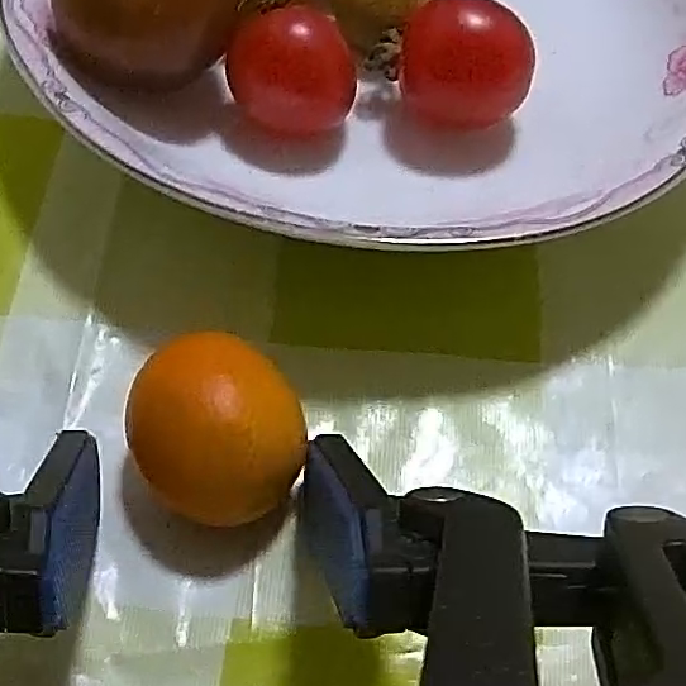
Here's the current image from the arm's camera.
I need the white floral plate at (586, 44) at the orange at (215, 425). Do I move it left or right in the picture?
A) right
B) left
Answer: B)
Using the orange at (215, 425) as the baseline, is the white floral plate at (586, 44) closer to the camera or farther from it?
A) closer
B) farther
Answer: B)
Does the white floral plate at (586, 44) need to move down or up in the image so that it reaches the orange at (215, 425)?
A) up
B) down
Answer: B)
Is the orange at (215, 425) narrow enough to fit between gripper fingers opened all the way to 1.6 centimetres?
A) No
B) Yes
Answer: A)
